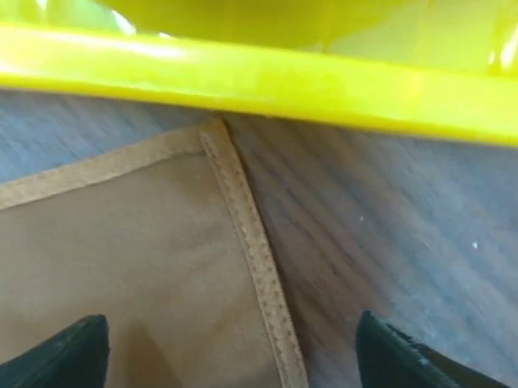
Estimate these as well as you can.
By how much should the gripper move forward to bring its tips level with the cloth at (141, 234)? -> 1.3 inches.
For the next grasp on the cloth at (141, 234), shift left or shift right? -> Left.
